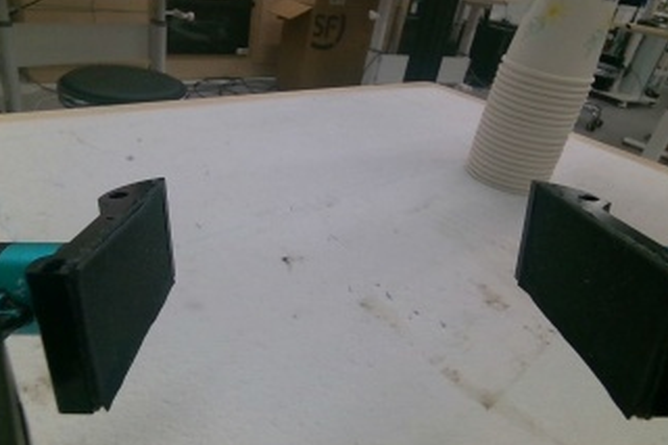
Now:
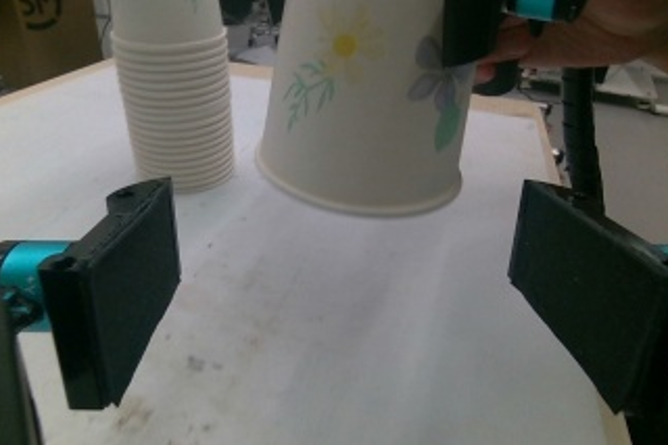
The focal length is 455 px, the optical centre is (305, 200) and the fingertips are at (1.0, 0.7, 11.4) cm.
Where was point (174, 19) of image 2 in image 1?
[566, 58]
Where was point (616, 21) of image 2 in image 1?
out of view
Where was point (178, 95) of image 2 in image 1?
[540, 113]
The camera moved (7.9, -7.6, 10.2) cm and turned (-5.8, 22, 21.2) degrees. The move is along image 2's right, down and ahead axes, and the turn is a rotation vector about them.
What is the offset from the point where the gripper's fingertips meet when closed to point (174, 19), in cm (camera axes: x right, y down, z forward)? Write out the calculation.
In image 1: (566, 58)
Lens distortion: small
With the camera's turn undone = (566, 58) rotated by (5.8, -22, -21.2) degrees = (308, -25)
Disparity in x = 308 − 174 = 134 px
Pixels from centre = 308 − 305 = 3 px
Depth = (focal length × move right − pixels from centre × move ahead) / disparity = (455 × 7.9 − 3 × 10.2) / 134 = (3594.5 − 30.6) / 134 = 3563.9 / 134 = 26.6 cm
Right of the camera = (x − centre x) × depth / focal length = (174 − 305) × 26.6 / 455 = -7.7 cm
Down from the camera = (y − centre y) × depth / focal length = (19 − 200) × 26.6 / 455 = -10.6 cm
From the fingertips = (right, down, depth) − fingertips = (-7.7, -10.6, 26.6) − (1.0, 0.7, 11.4) = (-8.7, -11.3, 15.2) cm
Between the fingers? no
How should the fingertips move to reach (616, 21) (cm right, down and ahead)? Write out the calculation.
In image 1: out of view, so can't triangulate
Estimated depth ≈ 20.2 cm
Right of the camera ≈ 14.0 cm
Down from the camera ≈ -8.0 cm
From the fingertips = (right, down, depth) − fingertips = (14.0, -8.0, 20.2) − (1.0, 0.7, 11.4) = (13.0, -8.7, 8.8) cm
Between the fingers? no
